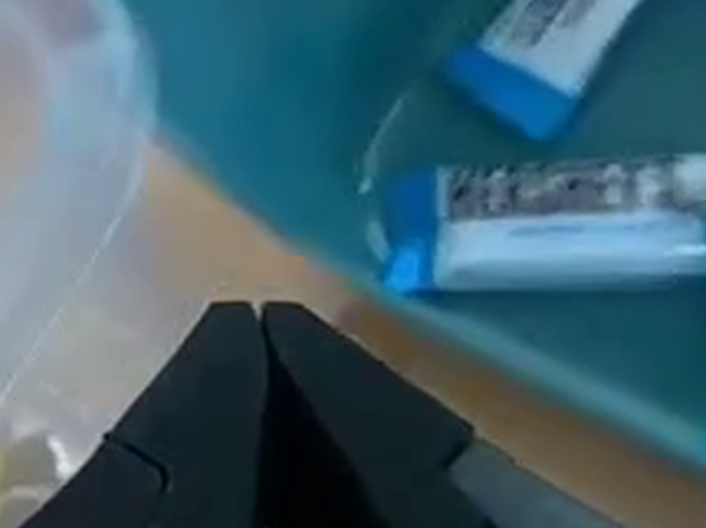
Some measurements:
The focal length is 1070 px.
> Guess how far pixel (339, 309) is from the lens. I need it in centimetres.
26.8 cm.
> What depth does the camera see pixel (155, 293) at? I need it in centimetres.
28.0 cm.
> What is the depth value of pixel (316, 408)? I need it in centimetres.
8.2 cm.
